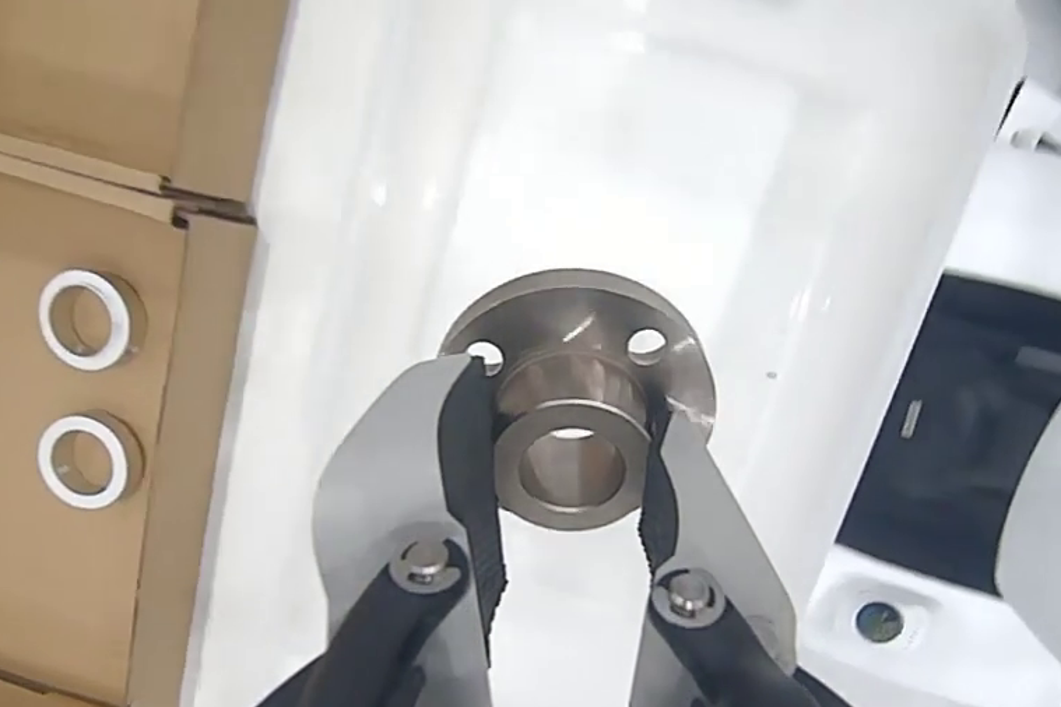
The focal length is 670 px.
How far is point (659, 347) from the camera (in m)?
0.13
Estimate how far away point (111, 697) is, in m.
0.38
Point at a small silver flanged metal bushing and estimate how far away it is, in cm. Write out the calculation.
Position in the image: (587, 352)
Edges: (498, 425), (701, 348)
Apparent size = sqrt((701 - 498)**2 + (425 - 348)**2) = 217 px
Actual size ~ 4.1 cm
Depth = focal length * actual size / apparent size = 670 * 4.1 / 217 = 12.7 cm
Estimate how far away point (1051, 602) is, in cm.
33.5
